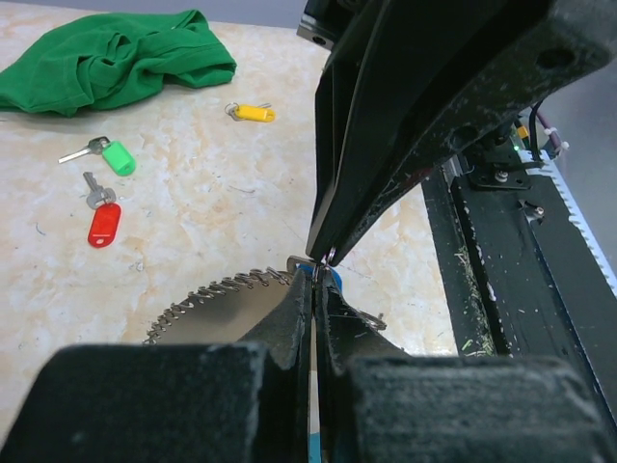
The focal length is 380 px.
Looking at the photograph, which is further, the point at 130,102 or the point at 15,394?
the point at 130,102

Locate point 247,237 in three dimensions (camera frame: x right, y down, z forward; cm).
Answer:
(-6.1, 0.5, 34.6)

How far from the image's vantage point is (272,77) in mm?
506

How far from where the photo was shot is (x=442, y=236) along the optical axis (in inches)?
15.17

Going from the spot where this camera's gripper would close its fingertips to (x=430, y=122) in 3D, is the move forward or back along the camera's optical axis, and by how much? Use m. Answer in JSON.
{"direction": "back", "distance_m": 0.038}

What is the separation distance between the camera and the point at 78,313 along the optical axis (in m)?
0.289

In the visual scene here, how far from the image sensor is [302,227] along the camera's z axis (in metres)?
0.359

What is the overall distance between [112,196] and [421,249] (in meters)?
0.299

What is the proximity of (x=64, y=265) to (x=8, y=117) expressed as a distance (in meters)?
0.227

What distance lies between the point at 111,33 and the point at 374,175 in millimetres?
452

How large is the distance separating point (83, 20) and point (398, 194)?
534 mm

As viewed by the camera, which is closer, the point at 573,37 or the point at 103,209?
the point at 573,37

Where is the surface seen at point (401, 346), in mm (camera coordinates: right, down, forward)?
(69, 90, 296)

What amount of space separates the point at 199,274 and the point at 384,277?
160 mm

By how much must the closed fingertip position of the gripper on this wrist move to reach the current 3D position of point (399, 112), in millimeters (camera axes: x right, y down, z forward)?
(24, -54, -40)

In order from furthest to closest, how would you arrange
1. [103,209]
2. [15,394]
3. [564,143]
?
[564,143] → [103,209] → [15,394]

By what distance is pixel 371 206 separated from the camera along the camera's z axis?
0.137 meters

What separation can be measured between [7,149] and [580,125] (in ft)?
2.257

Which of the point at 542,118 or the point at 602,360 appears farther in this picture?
the point at 542,118

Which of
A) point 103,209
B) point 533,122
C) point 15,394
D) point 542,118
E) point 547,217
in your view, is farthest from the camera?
point 542,118

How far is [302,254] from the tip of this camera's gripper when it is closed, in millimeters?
192

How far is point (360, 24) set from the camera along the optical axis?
128 mm

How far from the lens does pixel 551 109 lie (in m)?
0.516

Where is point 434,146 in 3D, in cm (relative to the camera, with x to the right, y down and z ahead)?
(3.8, -2.7, 11.8)

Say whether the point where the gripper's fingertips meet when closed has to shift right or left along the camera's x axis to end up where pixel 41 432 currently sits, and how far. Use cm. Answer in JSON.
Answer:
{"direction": "left", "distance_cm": 2.3}

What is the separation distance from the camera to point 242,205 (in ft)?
1.209

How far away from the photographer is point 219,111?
0.453m
